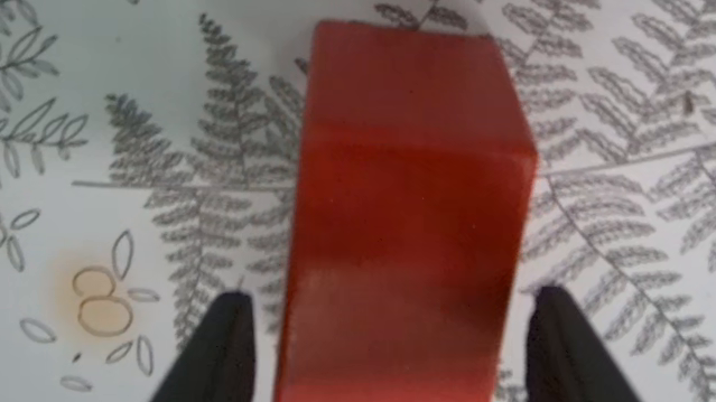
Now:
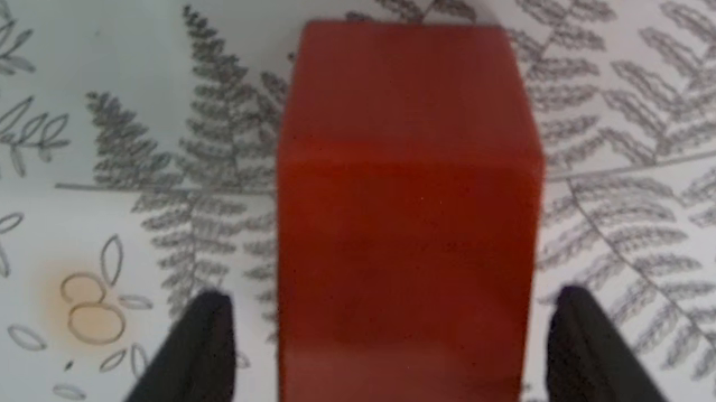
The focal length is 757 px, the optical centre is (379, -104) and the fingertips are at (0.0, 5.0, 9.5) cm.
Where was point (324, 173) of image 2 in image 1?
[332, 166]
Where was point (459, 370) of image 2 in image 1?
[443, 349]
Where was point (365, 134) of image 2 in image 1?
[370, 130]
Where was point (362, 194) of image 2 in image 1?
[366, 187]
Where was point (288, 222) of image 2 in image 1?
[299, 213]
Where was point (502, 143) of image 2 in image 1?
[497, 139]
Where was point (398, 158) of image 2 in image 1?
[404, 146]
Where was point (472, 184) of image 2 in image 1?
[467, 177]
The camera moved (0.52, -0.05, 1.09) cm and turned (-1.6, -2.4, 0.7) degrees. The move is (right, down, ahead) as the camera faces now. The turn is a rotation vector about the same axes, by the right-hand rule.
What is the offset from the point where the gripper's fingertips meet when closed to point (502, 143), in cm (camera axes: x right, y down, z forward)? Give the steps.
Same point in image 1: (497, 139)
Lens distortion: small
Corrected for the turn = (497, 139) rotated by (1.6, 2.4, -0.7) degrees = (531, 116)
Parallax in x = 531 - 502 = 29 px
Pixels from centre = 531 - 379 = 152 px
Depth = (focal length · move right - pixels from centre · move ahead) / parallax = (757 · 0.52 - 152 · 1.09) / 29 = (393.64 - 165.68) / 29 = 227.96 / 29 = 7.9 cm
Right of the camera ≈ 1.3 cm
Down from the camera ≈ 2.4 cm
Offset = (right, down, depth) - fingertips = (1.3, 2.4, 7.9) - (0.0, 5.0, 9.5) = (1.3, -2.6, -1.6) cm
Between the fingers? no
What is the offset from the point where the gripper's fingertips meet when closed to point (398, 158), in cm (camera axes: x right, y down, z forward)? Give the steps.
Same point in image 1: (404, 146)
Lens distortion: small
Corrected for the turn = (404, 146) rotated by (1.6, 2.4, -0.7) degrees = (438, 123)
Parallax in x = 438 - 398 = 40 px
Pixels from centre = 438 - 379 = 59 px
Depth = (focal length · move right - pixels from centre · move ahead) / parallax = (757 · 0.52 - 59 · 1.09) / 40 = (393.64 - 64.31) / 40 = 329.33 / 40 = 8.2 cm
Right of the camera ≈ 0.2 cm
Down from the camera ≈ 2.7 cm
Offset = (right, down, depth) - fingertips = (0.2, 2.7, 8.2) - (0.0, 5.0, 9.5) = (0.2, -2.3, -1.3) cm
Between the fingers? no
